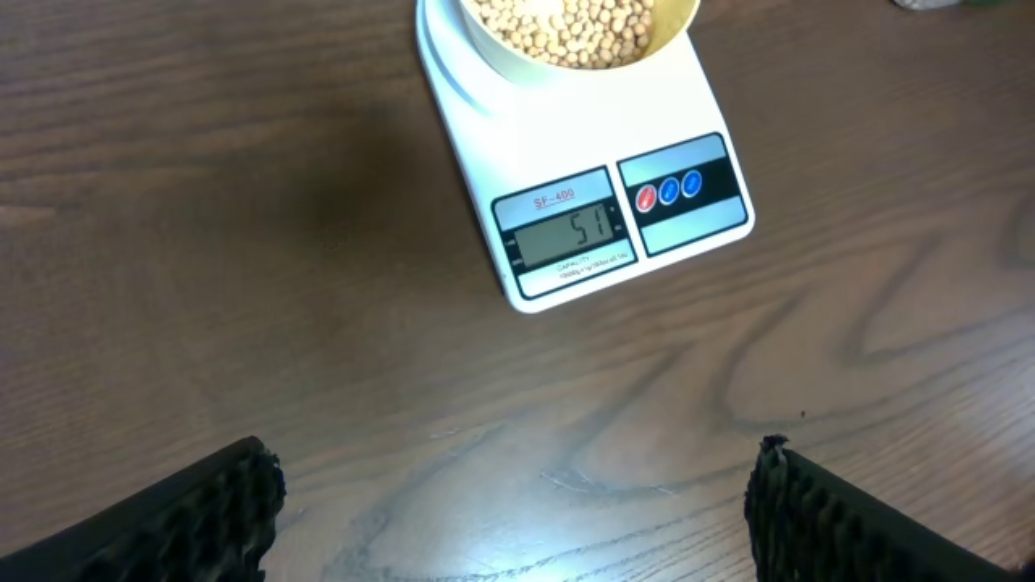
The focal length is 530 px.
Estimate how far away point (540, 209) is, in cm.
27.4
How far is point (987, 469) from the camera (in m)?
0.316
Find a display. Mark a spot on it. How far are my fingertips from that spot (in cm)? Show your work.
Where the fingertips would meet: at (517, 478), depth ≈ 9.5 cm
Display: at (576, 231), depth ≈ 27.9 cm
Ahead = object depth − fingertip depth = 27.9 − 9.5 = 18.4 cm
Right of the fingertips ≈ 3.0 cm
Down from the fingertips ≈ -6.6 cm
Distance = √(ahead² + right² + down²) = √(18.4² + 3.0² + (-6.6)²) = 19.8 cm
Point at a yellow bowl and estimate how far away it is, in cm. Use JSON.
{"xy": [519, 67], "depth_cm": 23.3}
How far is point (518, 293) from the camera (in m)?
0.270
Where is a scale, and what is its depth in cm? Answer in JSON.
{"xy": [599, 156], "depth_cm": 28.2}
